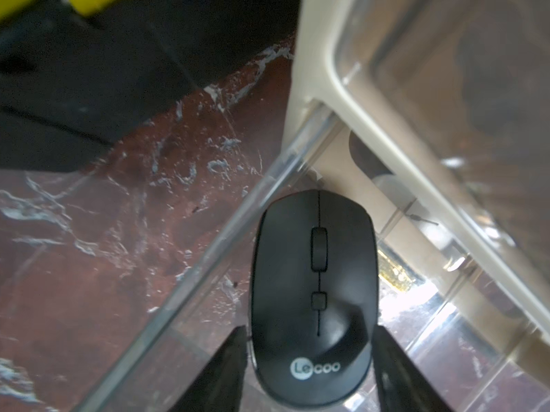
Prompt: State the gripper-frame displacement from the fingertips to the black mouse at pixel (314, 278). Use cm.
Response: 0.2cm right, 1.8cm up and 1.2cm forward to get there.

